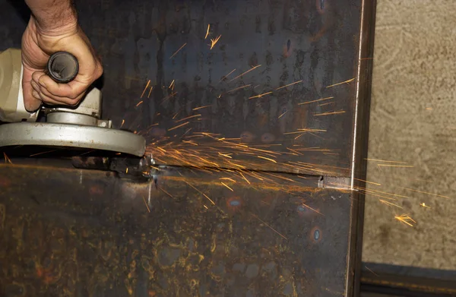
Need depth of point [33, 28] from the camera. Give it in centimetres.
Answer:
The range from the camera to point [33, 28] is 84.5cm.
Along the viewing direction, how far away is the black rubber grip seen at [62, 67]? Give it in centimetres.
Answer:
The black rubber grip seen at [62, 67] appears at a camera distance of 81.4cm.
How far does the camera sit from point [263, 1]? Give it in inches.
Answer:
Point [263, 1] appears at a camera distance of 35.3in.
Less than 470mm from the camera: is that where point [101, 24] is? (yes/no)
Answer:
No
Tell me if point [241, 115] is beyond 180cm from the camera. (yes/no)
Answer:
No
